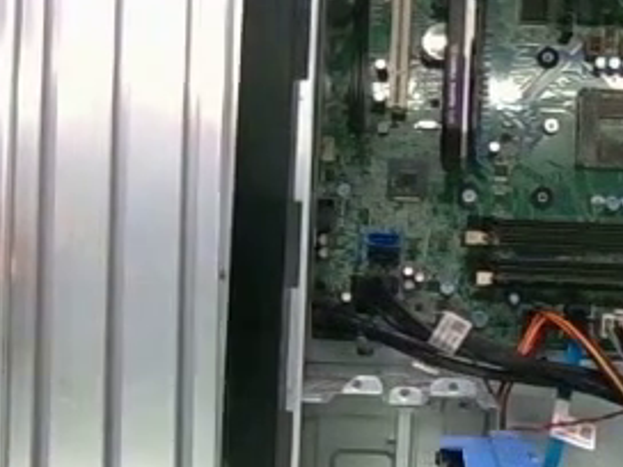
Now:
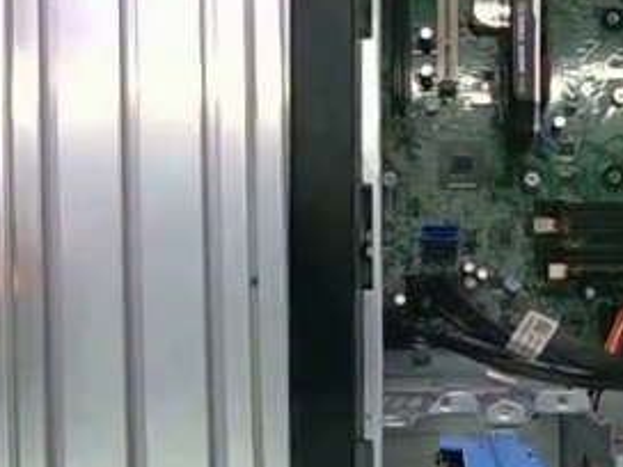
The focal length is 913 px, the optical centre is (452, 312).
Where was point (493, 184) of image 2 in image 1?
[435, 199]
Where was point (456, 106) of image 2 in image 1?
[406, 129]
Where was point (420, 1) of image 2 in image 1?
[378, 34]
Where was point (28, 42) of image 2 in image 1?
[33, 52]
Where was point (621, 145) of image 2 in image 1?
[550, 169]
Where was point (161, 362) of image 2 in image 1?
[137, 343]
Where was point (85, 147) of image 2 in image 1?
[78, 149]
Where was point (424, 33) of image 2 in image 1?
[379, 63]
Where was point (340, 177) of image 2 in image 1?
[277, 184]
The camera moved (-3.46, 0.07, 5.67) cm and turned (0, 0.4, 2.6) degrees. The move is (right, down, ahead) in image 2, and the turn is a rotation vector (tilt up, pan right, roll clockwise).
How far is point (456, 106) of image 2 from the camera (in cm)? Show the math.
In image 1: (406, 129)
Lens distortion: small
Corrected for the turn = (406, 129) rotated by (0, -0.4, -2.6) degrees = (391, 131)
Shift in x = 391 − 456 = -65 px
Pixels from centre = 391 − 452 = -61 px
Depth = (focal length × move right − pixels from centre × move ahead) / shift = (913 × (-3.46) − (-61) × 5.67) / (-65) = (-3158.98 − (-345.87)) / (-65) = -2813.11 / (-65) = 43.3 cm
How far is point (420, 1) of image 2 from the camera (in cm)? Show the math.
In image 1: (378, 34)
Lens distortion: small
Corrected for the turn = (378, 34) rotated by (0, -0.4, -2.6) degrees = (359, 38)
Shift in x = 359 − 420 = -61 px
Pixels from centre = 359 − 452 = -93 px
Depth = (focal length × move right − pixels from centre × move ahead) / shift = (913 × (-3.46) − (-93) × 5.67) / (-61) = (-3158.98 − (-527.31)) / (-61) = -2631.67 / (-61) = 43.1 cm
